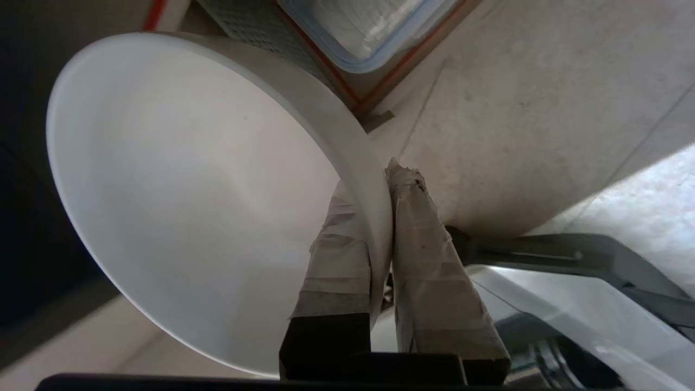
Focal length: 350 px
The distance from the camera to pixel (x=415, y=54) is 50.9 cm.
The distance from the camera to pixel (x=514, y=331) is 46.6 cm.
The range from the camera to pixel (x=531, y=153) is 60.2 cm.
